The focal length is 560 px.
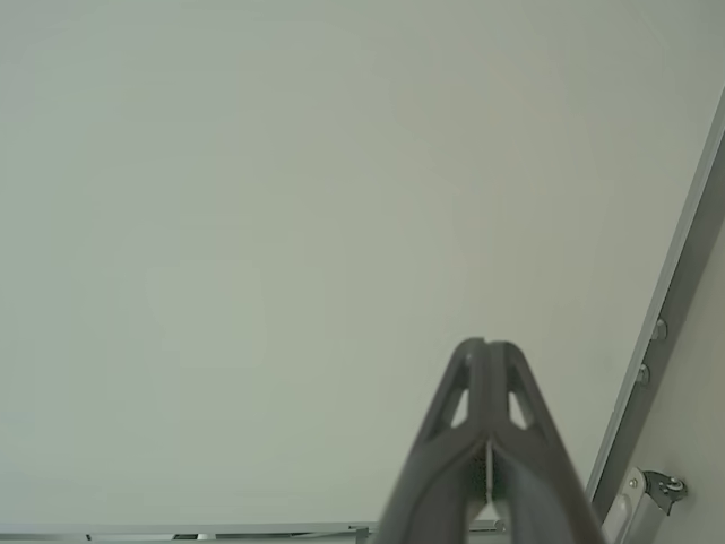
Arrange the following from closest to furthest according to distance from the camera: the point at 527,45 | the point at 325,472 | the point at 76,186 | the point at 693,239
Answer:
1. the point at 527,45
2. the point at 76,186
3. the point at 693,239
4. the point at 325,472

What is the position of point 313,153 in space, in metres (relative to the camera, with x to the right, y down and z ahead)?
(-0.053, -0.137, 0.678)

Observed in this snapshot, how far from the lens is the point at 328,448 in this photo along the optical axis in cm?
87.9

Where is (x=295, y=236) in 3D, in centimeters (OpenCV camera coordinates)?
(-8.0, -4.3, 72.5)

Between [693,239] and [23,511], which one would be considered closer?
[693,239]

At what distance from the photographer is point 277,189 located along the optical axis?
69.9 cm

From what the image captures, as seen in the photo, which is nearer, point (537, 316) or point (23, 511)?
point (537, 316)

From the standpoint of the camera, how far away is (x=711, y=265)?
72.2cm

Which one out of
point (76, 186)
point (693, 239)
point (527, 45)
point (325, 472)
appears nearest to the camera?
point (527, 45)

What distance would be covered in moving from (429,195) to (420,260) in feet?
0.296

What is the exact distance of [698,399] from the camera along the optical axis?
72.6 centimetres

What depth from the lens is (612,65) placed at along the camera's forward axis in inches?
24.14

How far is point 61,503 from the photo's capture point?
94.5cm

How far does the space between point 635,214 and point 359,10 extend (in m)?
0.417

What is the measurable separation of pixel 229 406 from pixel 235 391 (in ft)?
0.095

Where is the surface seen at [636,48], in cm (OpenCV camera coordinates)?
(31.0, -25.8, 60.2)

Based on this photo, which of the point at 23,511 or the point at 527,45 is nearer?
the point at 527,45

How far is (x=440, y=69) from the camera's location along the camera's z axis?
2.067 feet

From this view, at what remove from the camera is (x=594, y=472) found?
2.987ft

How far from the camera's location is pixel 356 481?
2.990ft

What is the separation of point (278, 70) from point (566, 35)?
1.044 ft

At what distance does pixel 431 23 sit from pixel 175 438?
674 mm

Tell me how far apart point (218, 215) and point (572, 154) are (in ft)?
1.432
